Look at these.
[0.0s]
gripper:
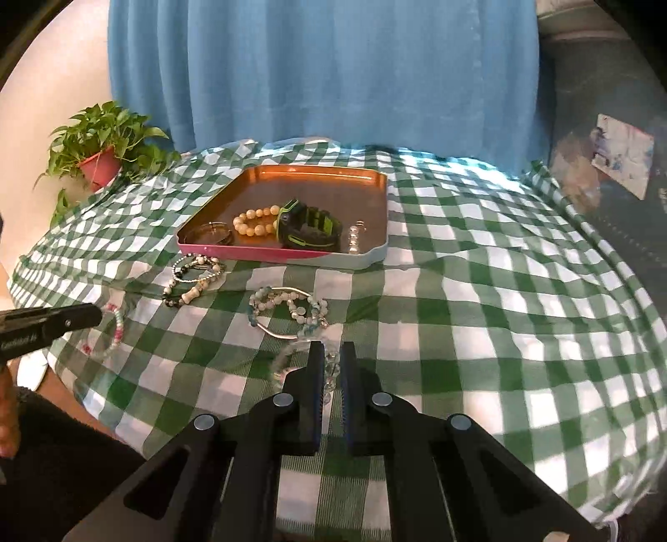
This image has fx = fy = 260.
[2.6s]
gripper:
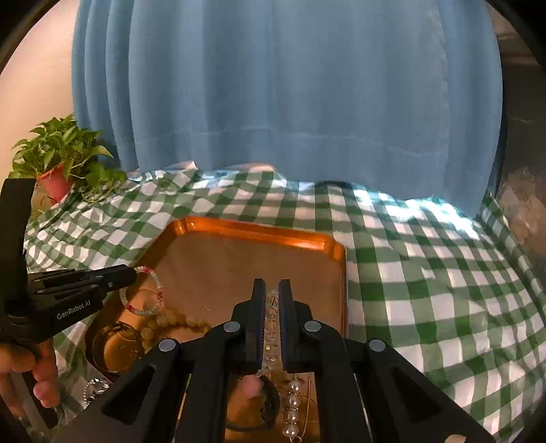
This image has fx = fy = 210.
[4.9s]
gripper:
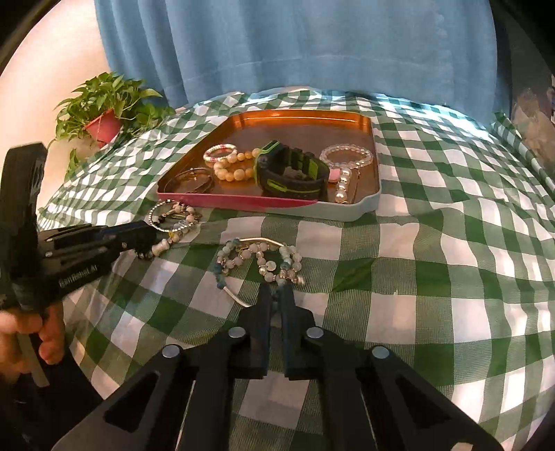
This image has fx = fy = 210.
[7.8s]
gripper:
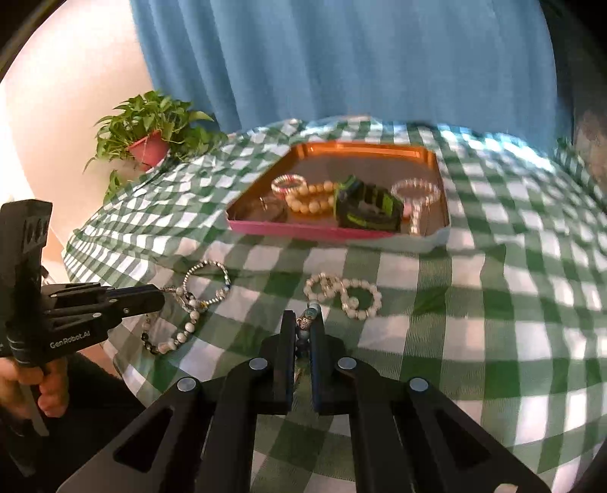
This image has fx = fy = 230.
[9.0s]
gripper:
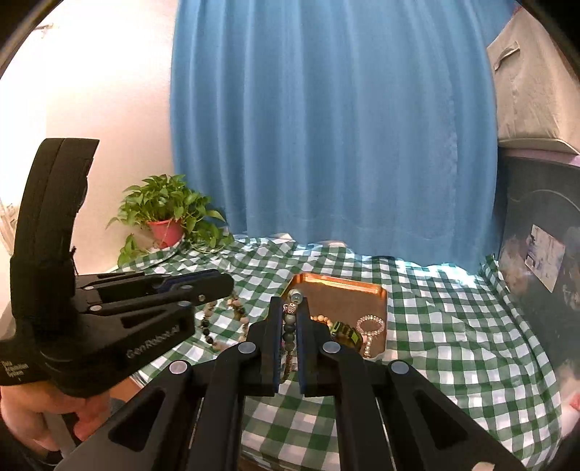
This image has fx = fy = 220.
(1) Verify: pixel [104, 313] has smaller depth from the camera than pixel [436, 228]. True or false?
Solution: true
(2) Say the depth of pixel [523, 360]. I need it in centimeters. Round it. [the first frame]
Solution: 15
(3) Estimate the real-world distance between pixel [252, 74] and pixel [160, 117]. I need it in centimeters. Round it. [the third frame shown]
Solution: 33
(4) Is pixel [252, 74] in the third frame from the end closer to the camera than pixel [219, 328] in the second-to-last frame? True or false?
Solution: false
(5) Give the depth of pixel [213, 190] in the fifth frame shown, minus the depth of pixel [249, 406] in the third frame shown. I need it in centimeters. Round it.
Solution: 78
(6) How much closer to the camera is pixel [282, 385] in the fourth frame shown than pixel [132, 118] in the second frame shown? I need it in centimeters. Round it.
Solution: 33
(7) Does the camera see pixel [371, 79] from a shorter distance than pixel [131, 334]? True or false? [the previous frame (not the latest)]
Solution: false
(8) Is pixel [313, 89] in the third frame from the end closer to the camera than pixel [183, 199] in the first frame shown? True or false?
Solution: false
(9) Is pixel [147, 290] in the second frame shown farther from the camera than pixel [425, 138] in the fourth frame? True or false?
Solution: false
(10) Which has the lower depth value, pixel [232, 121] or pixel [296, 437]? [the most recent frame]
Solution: pixel [296, 437]
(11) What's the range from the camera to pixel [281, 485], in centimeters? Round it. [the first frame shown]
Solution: 11
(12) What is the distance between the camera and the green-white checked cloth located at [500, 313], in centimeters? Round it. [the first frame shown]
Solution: 19
